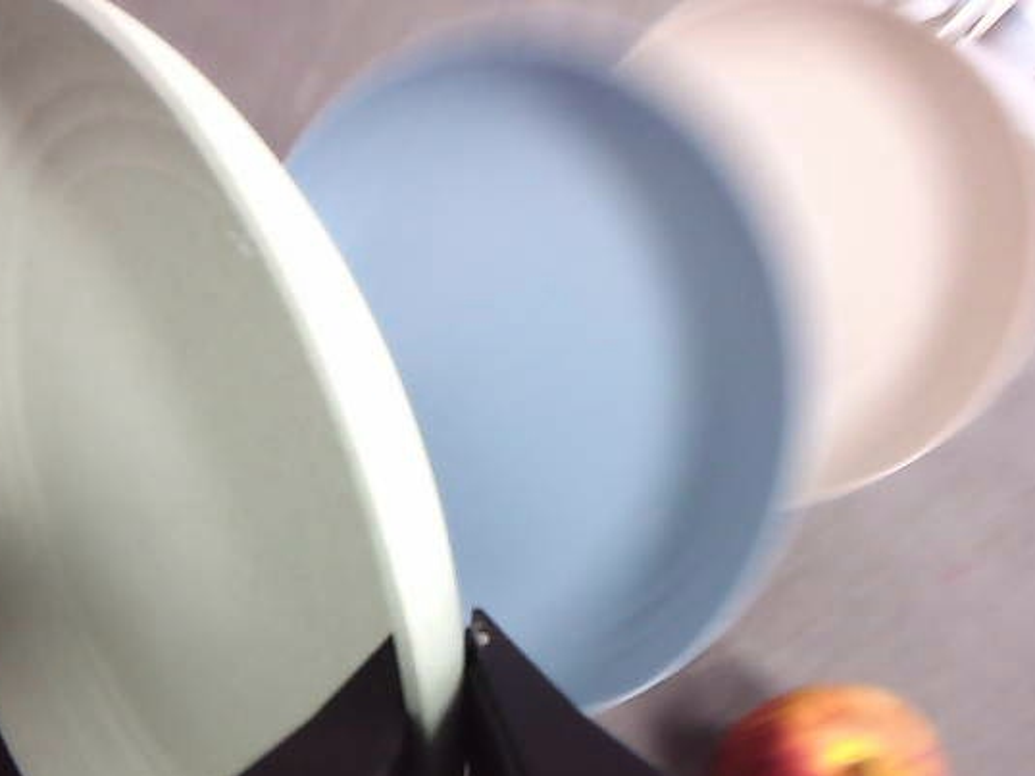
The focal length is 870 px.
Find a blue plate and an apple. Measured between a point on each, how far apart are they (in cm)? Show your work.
Blue plate: pixel (558, 268), depth ≈ 25.8 cm
Apple: pixel (820, 746), depth ≈ 28.5 cm
Difference in the image plane ≈ 17.3 cm
Depth difference = 28.5 - 25.8 = 2.7 cm
Distance = √(difference in the image plane² + depth difference²) = √(17.3² + 2.7²) = 17.5 cm
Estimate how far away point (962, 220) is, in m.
0.333
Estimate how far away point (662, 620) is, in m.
0.237
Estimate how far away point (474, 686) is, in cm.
10.6
